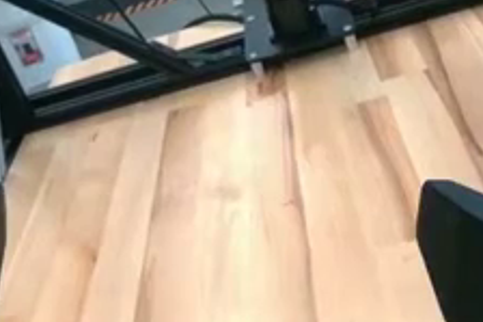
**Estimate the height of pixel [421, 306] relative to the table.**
~0.0 centimetres

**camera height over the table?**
~36.9 centimetres

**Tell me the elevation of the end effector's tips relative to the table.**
~30.3 centimetres

